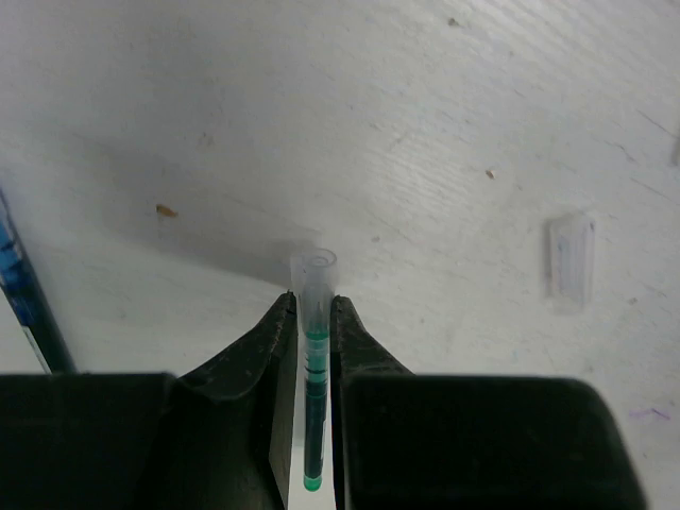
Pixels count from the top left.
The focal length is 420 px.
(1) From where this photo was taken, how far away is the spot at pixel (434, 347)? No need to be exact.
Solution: 7 in
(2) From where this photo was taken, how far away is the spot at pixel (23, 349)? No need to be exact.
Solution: 7 in
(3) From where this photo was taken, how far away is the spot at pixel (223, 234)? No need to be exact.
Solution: 6 in
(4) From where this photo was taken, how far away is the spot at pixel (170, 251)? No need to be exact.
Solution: 6 in
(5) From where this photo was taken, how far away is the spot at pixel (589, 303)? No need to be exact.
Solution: 7 in
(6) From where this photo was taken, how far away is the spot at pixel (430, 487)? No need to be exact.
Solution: 1 in
